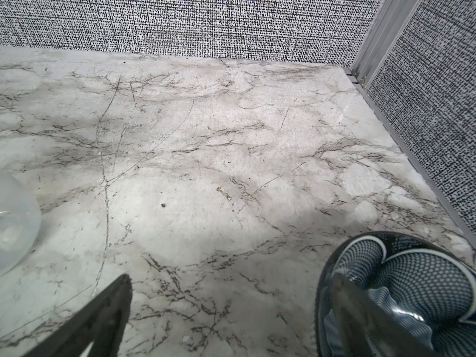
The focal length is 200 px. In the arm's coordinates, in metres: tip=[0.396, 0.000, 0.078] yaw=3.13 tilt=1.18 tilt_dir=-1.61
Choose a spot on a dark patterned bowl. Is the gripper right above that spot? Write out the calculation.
Dark patterned bowl: at (417, 279)
Spot straight below the gripper: (226, 312)
Gap right in the picture ≈ 0.121 m
Gap up in the picture ≈ 0.014 m
Picture right, in the arm's axes = (cos(yaw), sin(yaw)) = (cos(3.13), sin(3.13)) = (-1.000, 0.012)
Picture up, in the arm's axes = (-sin(yaw), cos(yaw)) = (-0.012, -1.000)
Move = gap right * picture right + gap up * picture up = 0.121 * (-1.000, 0.012) + 0.014 * (-0.012, -1.000) = (-0.121, -0.013) m
Goal = tip + move = (0.396, 0.000) + (-0.121, -0.013) = (0.275, -0.013) m
Length of the move = sqrt((-0.121)^2 + (-0.013)^2) = 0.122 m
Lined up (within 0.02 m)? 0.122 >= 0.02, so no
